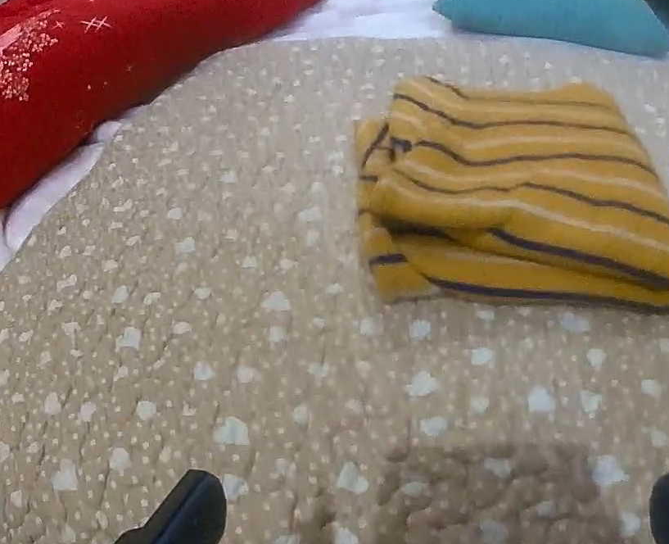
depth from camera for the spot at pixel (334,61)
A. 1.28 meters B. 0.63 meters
B.
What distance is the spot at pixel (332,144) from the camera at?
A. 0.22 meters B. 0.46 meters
B.
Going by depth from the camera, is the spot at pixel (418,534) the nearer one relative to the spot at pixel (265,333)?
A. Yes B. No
A.
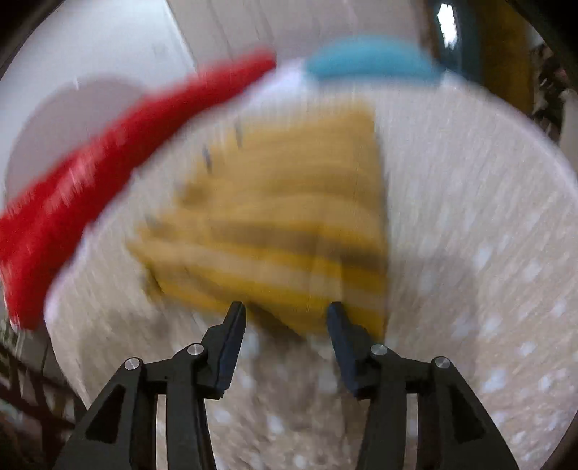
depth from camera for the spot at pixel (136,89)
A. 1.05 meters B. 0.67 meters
A.
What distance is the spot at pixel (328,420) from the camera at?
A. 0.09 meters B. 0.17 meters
A.
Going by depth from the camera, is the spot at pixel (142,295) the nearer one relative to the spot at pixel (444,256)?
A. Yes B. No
B.
